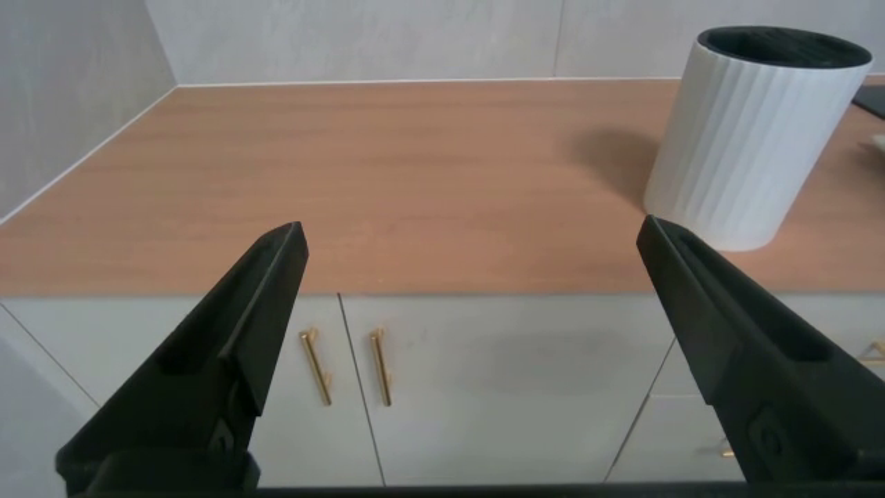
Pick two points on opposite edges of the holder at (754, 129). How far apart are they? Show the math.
Actual span: about 14.4 cm
Edges: (678, 90), (815, 161)
Span in the image = sqrt((815 - 678)^2 + (161 - 90)^2) = 154 px
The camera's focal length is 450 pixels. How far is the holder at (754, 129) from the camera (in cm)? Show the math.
Depth = focal length * actual span / span in the image = 450 * 14.4 / 154 = 42.1 cm
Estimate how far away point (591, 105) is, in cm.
83.0
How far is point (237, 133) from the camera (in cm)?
75.1
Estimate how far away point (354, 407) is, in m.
0.659
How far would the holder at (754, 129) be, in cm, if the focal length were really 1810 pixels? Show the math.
Depth = focal length * actual span / span in the image = 1810 * 14.4 / 154 = 169.2 cm
